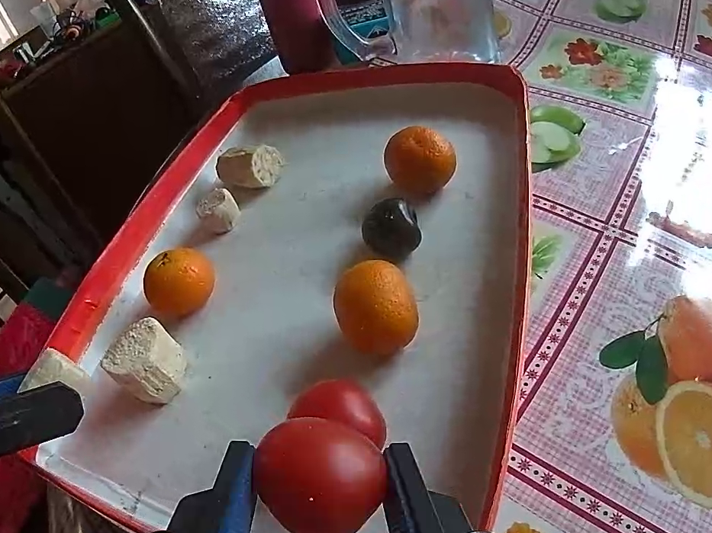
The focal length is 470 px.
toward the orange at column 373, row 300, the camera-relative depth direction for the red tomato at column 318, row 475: farther
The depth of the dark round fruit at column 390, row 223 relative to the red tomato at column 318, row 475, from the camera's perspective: farther.
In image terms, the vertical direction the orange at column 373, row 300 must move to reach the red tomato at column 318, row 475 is down.
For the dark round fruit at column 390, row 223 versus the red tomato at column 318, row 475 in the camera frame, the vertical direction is up.
